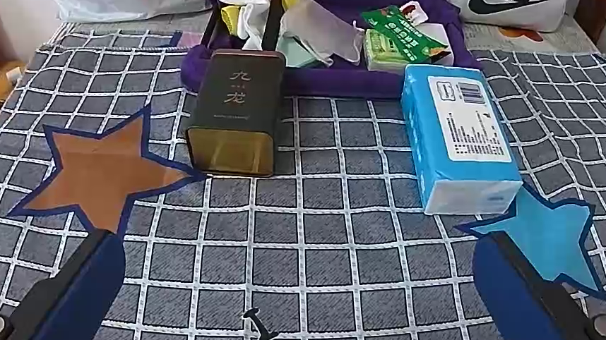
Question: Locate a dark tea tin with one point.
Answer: <235, 111>

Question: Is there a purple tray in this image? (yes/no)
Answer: Yes.

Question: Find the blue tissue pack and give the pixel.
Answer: <459, 142>

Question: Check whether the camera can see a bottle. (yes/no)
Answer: No.

